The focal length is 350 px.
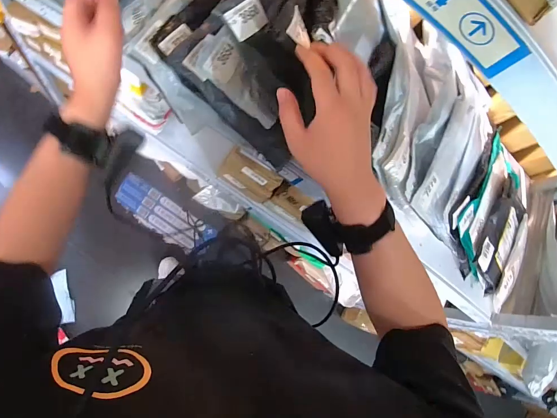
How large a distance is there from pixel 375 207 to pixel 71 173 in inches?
12.08

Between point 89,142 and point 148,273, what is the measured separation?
108.4 centimetres

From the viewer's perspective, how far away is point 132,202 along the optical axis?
1.323m

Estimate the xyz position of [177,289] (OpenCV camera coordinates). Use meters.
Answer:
(-0.141, 0.118, 0.476)

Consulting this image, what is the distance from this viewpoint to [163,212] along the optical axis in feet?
4.443

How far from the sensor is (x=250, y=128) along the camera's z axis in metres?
0.493

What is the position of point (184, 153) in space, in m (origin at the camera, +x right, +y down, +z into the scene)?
(-0.234, -0.139, 0.843)

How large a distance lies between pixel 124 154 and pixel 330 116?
0.737 ft

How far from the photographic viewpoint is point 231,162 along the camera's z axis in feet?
2.403

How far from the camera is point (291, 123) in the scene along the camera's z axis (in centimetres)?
33.7

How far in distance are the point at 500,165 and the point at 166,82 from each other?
66.6 cm

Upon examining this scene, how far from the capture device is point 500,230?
587 millimetres

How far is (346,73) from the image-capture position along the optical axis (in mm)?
313

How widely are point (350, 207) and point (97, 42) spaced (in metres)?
0.301

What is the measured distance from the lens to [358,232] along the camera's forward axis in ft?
1.207

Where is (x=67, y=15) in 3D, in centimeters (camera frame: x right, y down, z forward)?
(-20.8, -19.5, 26.2)

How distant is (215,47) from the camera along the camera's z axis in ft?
1.342
